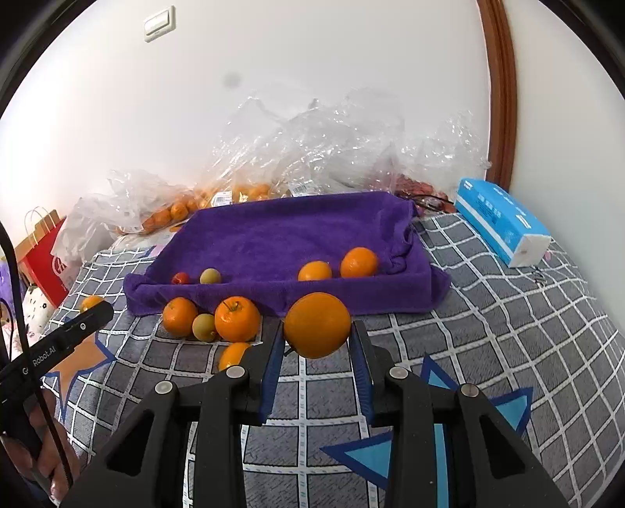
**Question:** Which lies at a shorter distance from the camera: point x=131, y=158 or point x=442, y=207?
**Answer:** point x=442, y=207

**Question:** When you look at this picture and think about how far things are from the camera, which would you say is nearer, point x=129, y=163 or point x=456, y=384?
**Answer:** point x=456, y=384

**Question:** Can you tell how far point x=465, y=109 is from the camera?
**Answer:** 39.6 cm

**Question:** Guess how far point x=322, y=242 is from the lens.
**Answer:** 31.9 cm

